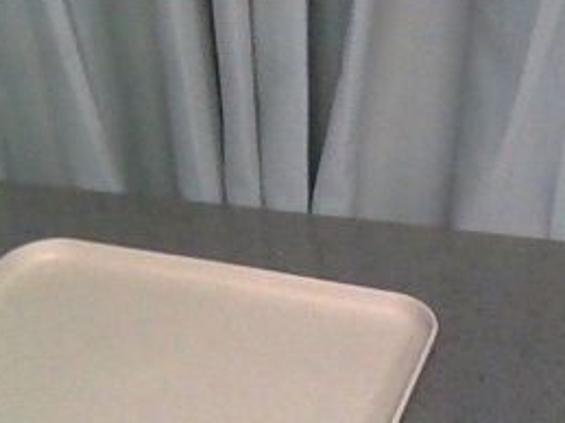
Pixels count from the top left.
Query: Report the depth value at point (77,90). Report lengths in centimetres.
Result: 69.3 cm
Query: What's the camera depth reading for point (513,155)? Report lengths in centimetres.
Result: 58.4 cm
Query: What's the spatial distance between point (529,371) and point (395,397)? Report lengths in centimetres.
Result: 8.2 cm
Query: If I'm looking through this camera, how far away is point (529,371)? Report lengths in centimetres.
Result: 48.9 cm
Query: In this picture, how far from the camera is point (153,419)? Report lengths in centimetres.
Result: 47.6 cm
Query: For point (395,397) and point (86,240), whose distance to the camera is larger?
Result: point (86,240)
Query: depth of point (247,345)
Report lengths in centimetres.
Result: 53.6 cm
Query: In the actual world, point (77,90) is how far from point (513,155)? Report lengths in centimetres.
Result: 33.4 cm
